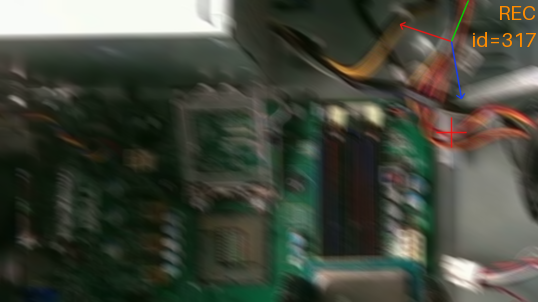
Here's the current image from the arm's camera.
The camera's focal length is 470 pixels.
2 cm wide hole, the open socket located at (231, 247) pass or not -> No.
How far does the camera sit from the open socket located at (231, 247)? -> 27.6 cm, roughly.
